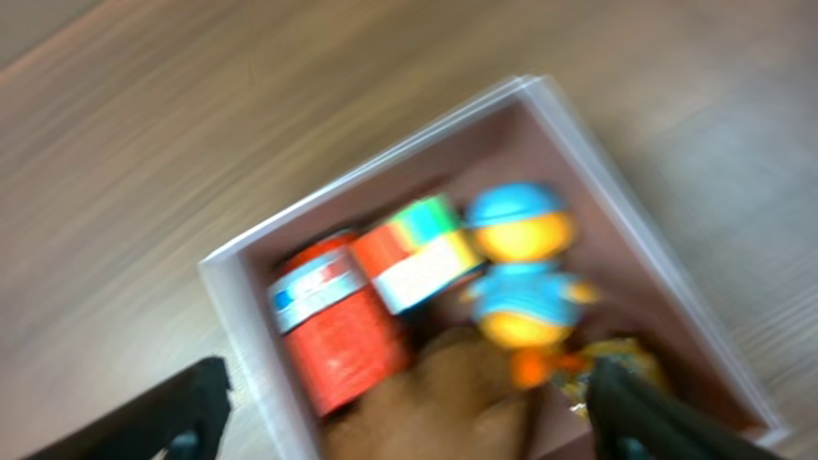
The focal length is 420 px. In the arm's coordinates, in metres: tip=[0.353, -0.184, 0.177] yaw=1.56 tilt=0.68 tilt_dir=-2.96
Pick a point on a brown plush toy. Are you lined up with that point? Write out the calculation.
Brown plush toy: at (447, 410)
Going straight down, the gripper lands at: (444, 346)
Error right in the image: about 0.002 m
Error up in the image: about -0.029 m
Image right, in the arm's axes = (cos(yaw), sin(yaw)) = (cos(1.56), sin(1.56)) = (0.011, 1.000)
Image up, in the arm's axes = (-sin(yaw), cos(yaw)) = (-1.000, 0.011)
Move = error right * image right + error up * image up = 0.002 * (0.011, 1.000) + (-0.029) * (-1.000, 0.011) = (0.029, 0.002) m
Target = tip + move = (0.353, -0.184) + (0.029, 0.002) = (0.382, -0.182) m
Length of the move = sqrt(0.029^2 + 0.002^2) = 0.029 m
Lined up (within 0.02 m)? 0.029 >= 0.02, so no
